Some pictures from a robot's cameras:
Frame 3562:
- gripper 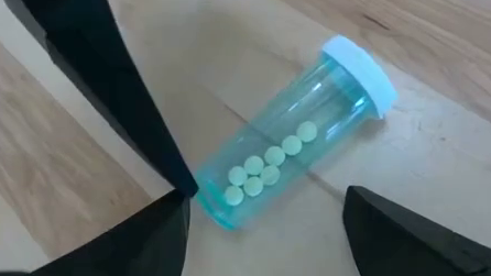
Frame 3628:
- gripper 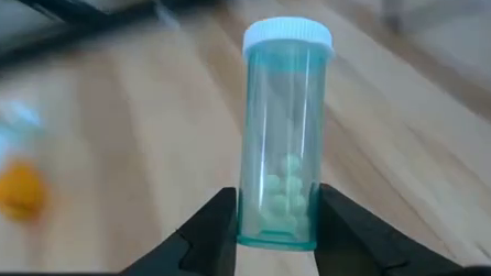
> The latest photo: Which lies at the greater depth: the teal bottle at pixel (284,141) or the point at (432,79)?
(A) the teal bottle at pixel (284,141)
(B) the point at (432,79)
(B)
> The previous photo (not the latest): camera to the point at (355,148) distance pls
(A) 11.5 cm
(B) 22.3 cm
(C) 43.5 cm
(A)
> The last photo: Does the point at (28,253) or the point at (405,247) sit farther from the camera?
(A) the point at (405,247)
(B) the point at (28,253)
(B)
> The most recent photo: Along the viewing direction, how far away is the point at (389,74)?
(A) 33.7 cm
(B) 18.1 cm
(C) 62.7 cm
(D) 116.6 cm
(A)
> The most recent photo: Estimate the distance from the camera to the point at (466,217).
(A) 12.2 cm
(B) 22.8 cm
(B)
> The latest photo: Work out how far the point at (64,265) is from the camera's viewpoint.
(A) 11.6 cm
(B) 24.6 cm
(B)
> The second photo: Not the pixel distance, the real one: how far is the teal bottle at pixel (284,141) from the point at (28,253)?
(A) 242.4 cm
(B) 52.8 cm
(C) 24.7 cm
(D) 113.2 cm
(C)
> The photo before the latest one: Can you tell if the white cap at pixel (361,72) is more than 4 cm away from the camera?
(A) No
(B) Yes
(B)
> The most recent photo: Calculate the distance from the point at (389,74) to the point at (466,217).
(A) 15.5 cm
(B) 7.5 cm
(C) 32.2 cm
(A)
